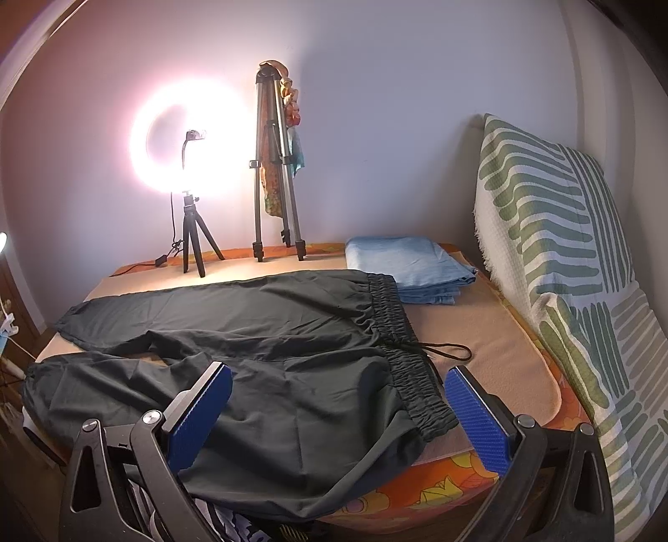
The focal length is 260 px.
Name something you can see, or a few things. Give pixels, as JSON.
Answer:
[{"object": "striped green cushion", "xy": [563, 250]}]

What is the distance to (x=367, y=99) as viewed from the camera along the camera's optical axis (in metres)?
0.541

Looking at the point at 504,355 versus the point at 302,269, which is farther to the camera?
the point at 302,269

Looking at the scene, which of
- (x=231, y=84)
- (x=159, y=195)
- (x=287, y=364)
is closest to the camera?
(x=287, y=364)

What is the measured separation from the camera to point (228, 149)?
584 millimetres

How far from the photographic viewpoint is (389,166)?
2.131 feet

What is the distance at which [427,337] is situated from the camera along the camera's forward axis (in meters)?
0.428

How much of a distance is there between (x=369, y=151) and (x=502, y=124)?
0.397m

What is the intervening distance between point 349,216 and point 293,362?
1.615 ft

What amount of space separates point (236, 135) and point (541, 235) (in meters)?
0.789

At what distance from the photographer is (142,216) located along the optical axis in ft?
2.227

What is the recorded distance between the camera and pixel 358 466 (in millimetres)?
225

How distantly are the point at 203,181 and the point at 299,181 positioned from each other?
0.927 feet

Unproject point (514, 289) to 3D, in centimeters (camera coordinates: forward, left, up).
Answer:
(49.5, -40.4, -0.4)

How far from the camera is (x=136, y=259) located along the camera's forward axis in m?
0.770

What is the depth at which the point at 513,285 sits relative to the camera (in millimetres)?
497

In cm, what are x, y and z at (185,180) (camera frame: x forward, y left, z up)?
(52.6, 37.6, 26.7)

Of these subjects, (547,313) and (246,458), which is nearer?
(246,458)
